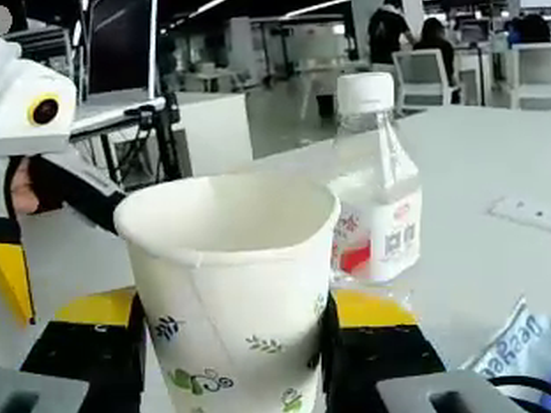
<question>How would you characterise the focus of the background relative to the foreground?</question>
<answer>Softer and less detailed</answer>
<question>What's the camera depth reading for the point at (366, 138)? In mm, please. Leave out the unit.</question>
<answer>193</answer>
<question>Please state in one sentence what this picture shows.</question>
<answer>A gripper with black and yellow fingers holds a paper cup over a white table in an office-like room.</answer>
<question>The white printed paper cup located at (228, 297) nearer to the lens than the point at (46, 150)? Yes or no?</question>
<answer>Yes.</answer>
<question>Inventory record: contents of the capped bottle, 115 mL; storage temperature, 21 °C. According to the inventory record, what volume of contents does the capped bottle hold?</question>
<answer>115 mL</answer>
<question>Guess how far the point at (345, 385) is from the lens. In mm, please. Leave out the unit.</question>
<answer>77</answer>
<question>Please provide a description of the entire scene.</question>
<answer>A white paper cup decorated with small leaf patterns is held between the fingers of a gripper in the foreground. A clear plastic bottle with a white cap stands behind it on a white table, and part of a printed wrapper is visible at the right. In the background, people, chairs and desks can be seen in a large indoor workspace.</answer>
